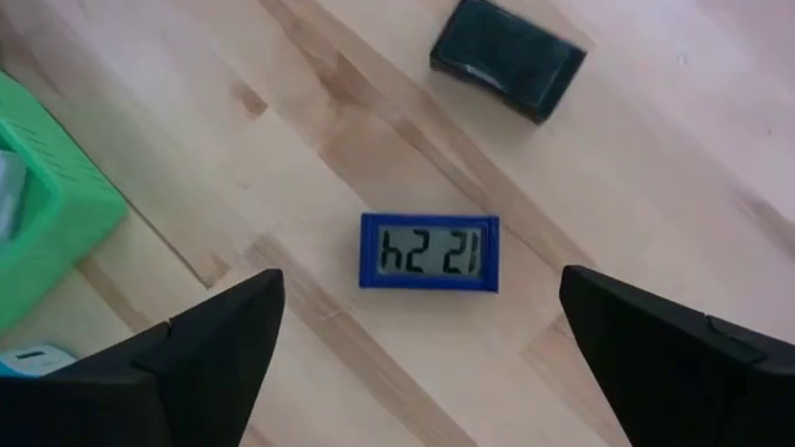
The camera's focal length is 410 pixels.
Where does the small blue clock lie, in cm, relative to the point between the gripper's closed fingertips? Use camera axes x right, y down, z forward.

0.5, -0.5, 7.2

